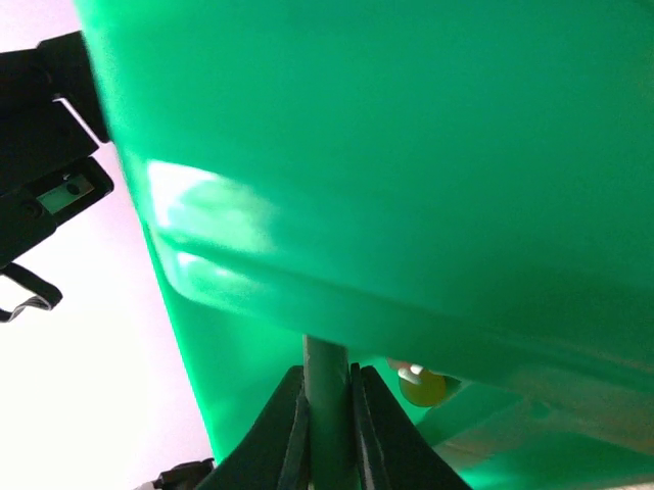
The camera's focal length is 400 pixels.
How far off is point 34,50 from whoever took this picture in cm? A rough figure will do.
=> 17
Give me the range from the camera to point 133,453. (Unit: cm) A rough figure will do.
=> 74
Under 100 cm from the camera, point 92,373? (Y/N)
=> Y
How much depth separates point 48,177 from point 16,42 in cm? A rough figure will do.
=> 34
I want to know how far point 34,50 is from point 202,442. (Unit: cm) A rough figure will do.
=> 80
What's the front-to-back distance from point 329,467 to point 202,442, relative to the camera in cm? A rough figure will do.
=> 72
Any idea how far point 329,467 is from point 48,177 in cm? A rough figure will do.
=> 17
